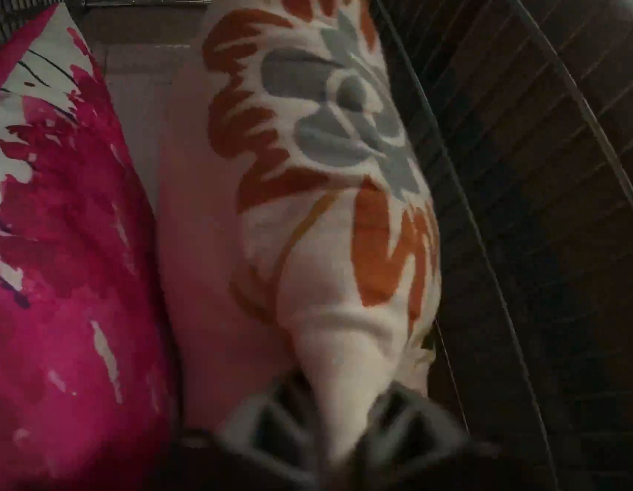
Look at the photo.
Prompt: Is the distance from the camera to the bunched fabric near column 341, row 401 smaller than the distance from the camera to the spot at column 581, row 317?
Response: yes

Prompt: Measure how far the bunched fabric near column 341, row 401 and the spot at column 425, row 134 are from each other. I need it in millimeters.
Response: approximately 239 mm

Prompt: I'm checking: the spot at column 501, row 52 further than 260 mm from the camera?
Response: no

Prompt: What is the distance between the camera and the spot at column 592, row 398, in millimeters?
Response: approximately 154 mm

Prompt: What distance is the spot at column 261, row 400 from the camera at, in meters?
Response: approximately 0.082 m

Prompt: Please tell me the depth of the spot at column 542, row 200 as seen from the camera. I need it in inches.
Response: approximately 7.1 in

